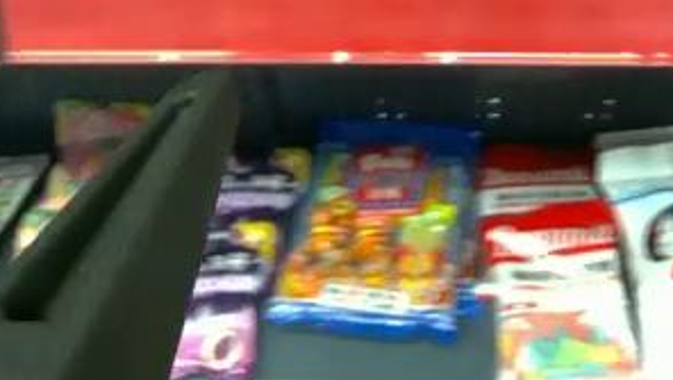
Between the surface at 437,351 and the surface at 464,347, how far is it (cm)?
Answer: 2.4
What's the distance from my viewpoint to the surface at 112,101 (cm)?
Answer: 86.9
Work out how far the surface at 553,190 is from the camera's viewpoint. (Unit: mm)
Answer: 699
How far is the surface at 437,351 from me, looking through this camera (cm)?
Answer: 64.6
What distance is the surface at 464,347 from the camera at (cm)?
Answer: 64.5
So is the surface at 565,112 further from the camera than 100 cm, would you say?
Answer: nope
